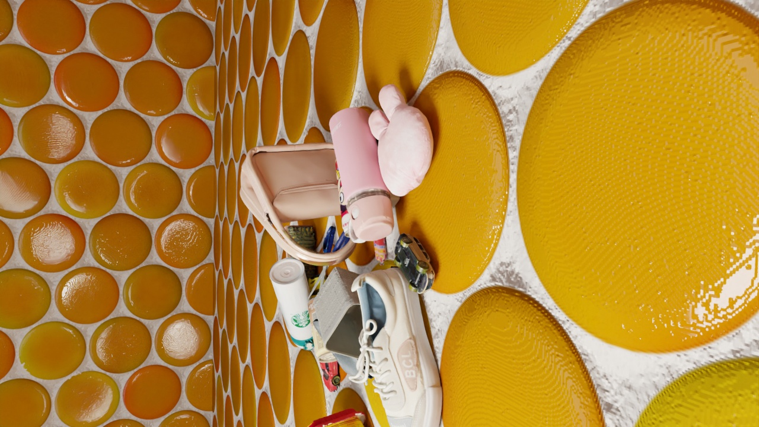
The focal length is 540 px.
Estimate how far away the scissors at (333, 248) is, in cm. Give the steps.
Opposite edges: (347, 235), (309, 296)
Actual span across the view ~ 13.4 cm
Span in the image = sqrt((347 - 309)**2 + (296 - 235)**2) = 72 px
Depth = focal length * actual span / span in the image = 540 * 13.4 / 72 = 100.5 cm
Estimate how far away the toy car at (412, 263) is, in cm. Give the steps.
Opposite edges: (398, 236), (430, 288)
Actual span across the view ~ 8.0 cm
Span in the image = sqrt((430 - 398)**2 + (288 - 236)**2) = 61 px
Depth = focal length * actual span / span in the image = 540 * 8.0 / 61 = 70.8 cm
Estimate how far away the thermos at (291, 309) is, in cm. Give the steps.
Opposite edges: (284, 258), (305, 349)
Actual span across the view ~ 18.7 cm
Span in the image = sqrt((305 - 284)**2 + (349 - 258)**2) = 93 px
Depth = focal length * actual span / span in the image = 540 * 18.7 / 93 = 108.6 cm
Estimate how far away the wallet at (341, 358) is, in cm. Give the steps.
Opposite edges: (313, 322), (357, 372)
Actual span across the view ~ 11.2 cm
Span in the image = sqrt((357 - 313)**2 + (372 - 322)**2) = 67 px
Depth = focal length * actual span / span in the image = 540 * 11.2 / 67 = 90.3 cm
